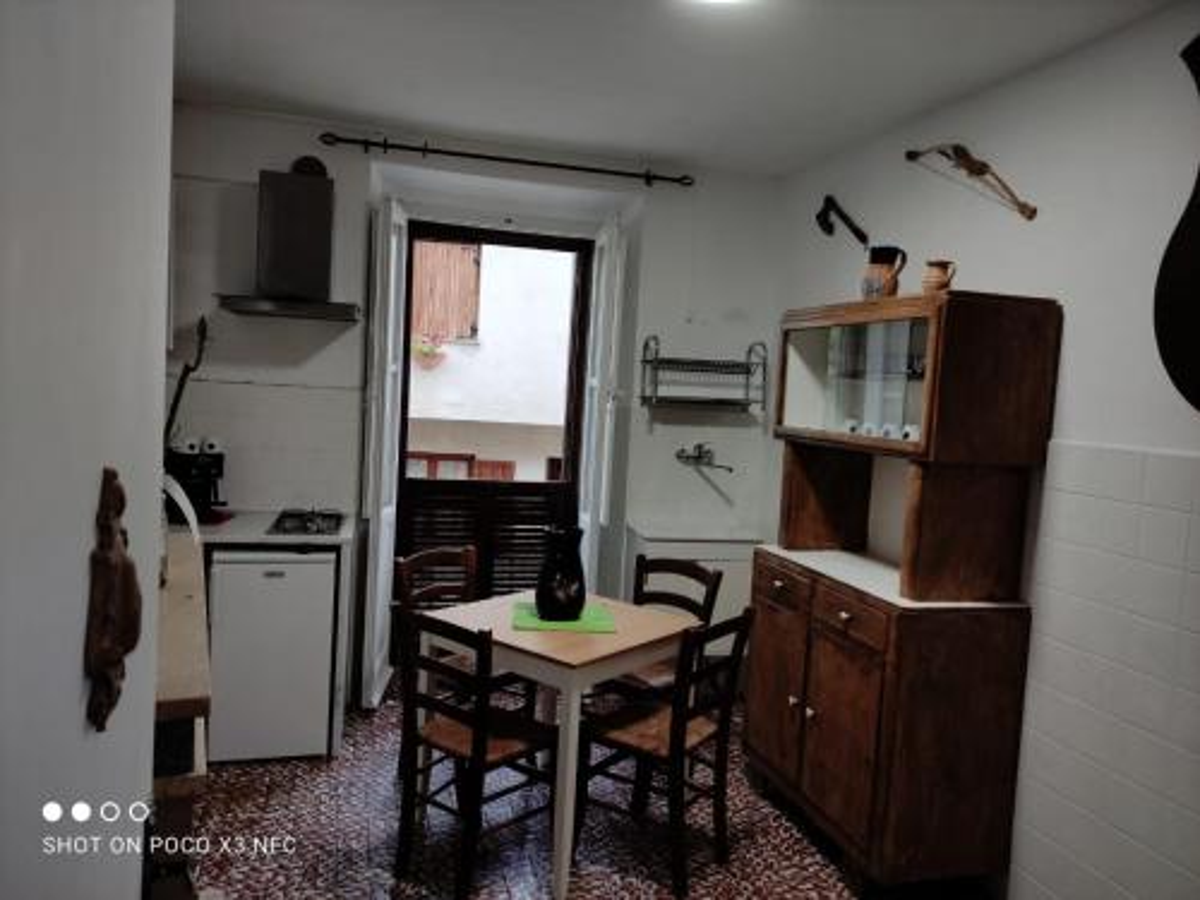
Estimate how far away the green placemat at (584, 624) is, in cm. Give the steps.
Opposite edges: (512, 618), (614, 618)
Real size ≈ 33.0 cm
Size in pixels = 614 - 512 = 102 px
Focal length ≈ 840 px
Distance from the camera = focal length · real size / size in pixels = 840 · 33.0 / 102 = 271.8 cm
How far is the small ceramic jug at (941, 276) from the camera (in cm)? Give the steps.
Opposite edges: (922, 276), (955, 276)
Real size ≈ 9.6 cm
Size in pixels = 955 - 922 = 33 px
Distance from the camera = focal length · real size / size in pixels = 840 · 9.6 / 33 = 244.4 cm
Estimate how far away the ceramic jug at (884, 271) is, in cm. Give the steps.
Opposite edges: (884, 244), (884, 297)
Real size ≈ 17.3 cm
Size in pixels = 297 - 244 = 53 px
Distance from the camera = focal length · real size / size in pixels = 840 · 17.3 / 53 = 274.2 cm
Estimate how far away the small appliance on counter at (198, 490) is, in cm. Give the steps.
Opposite edges: (204, 451), (204, 524)
Real size ≈ 28.9 cm
Size in pixels = 524 - 451 = 73 px
Distance from the camera = focal length · real size / size in pixels = 840 · 28.9 / 73 = 332.5 cm
